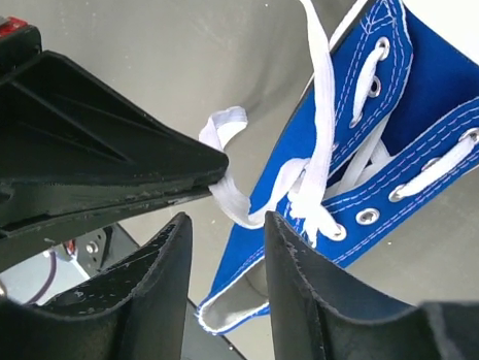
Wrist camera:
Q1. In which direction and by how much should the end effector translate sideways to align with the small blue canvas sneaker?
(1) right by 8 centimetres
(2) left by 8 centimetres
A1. 1

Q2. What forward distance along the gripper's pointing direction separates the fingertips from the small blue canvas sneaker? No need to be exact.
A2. 5 centimetres

